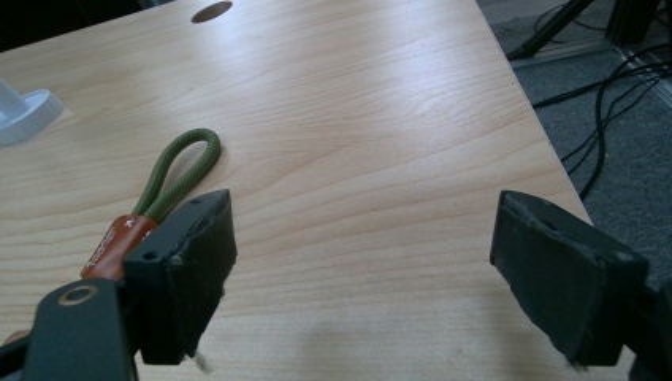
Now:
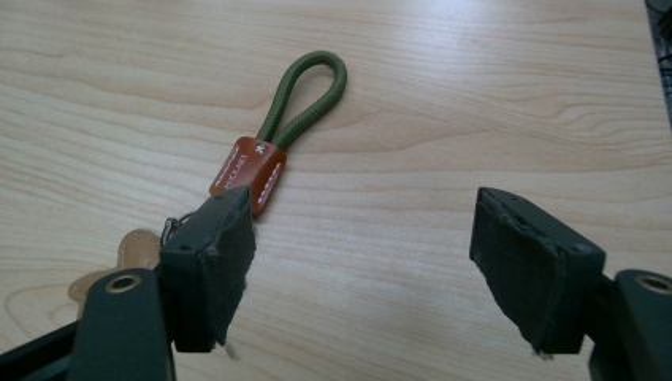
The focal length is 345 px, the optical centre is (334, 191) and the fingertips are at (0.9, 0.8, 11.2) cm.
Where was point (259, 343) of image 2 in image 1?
out of view
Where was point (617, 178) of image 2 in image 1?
[477, 145]
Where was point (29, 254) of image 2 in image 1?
out of view
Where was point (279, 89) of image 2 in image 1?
[154, 169]
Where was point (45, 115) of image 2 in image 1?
out of view
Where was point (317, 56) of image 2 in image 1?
[191, 134]
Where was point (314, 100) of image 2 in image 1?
[188, 169]
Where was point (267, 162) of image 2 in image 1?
[135, 232]
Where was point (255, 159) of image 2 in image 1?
[124, 232]
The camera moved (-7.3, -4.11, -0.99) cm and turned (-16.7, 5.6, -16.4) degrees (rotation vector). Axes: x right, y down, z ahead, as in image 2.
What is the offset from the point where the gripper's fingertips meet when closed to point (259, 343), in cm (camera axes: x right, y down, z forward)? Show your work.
In image 1: out of view, so can't triangulate
Depth by eye ≈ 13.2 cm
Right of the camera = (x - centre x) · depth / focal length = (259 - 334) · 13.2 / 345 = -2.9 cm
Down from the camera = (y - centre y) · depth / focal length = (343 - 191) · 13.2 / 345 = 5.8 cm
Offset = (right, down, depth) - fingertips = (-2.9, 5.8, 13.2) - (0.9, 0.8, 11.2) = (-3.8, 5.0, 2.0) cm
Between the fingers? no
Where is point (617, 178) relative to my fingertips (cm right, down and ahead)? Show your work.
In image 1: (477, 145)
Lens distortion: small
Without the rotation = (477, 145) rotated by (16.7, -5.6, 16.4) degrees = (469, 81)
Disparity in x = 469 - 617 = -148 px
Pixels from centre = 469 - 334 = 135 px
Depth = (focal length · move right - pixels from centre · move ahead) / disparity = (345 · (-7.3) - 135 · (-0.99)) / (-148) = (-2518.5 - (-133.65)) / (-148) = -2384.85 / (-148) = 16.1 cm
Right of the camera ≈ 13.4 cm
Down from the camera ≈ -0.6 cm
Offset = (right, down, depth) - fingertips = (13.4, -0.6, 16.1) - (0.9, 0.8, 11.2) = (12.5, -1.4, 4.9) cm
Between the fingers? no
